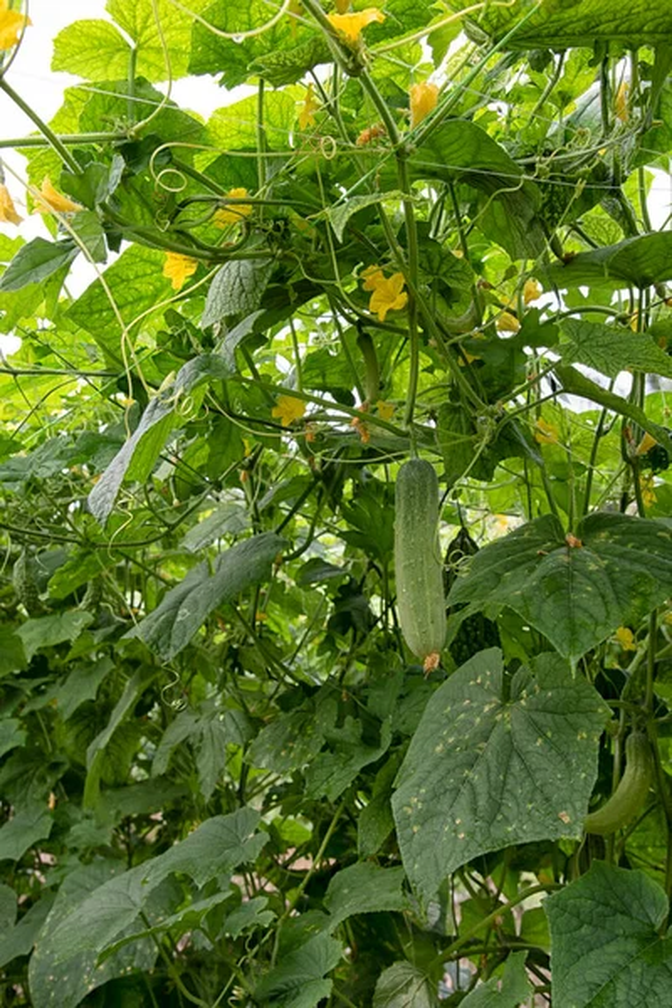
The object referred to as the small unripe cucumber at <419, 561> is roughly 0.153 m long.
The physical width of the broad cucumber leaf at <496, 765> comes out to 0.177 m.
The vector from the broad cucumber leaf at <496, 765> to the small unripe cucumber at <419, 561> has a length of 0.155 m.
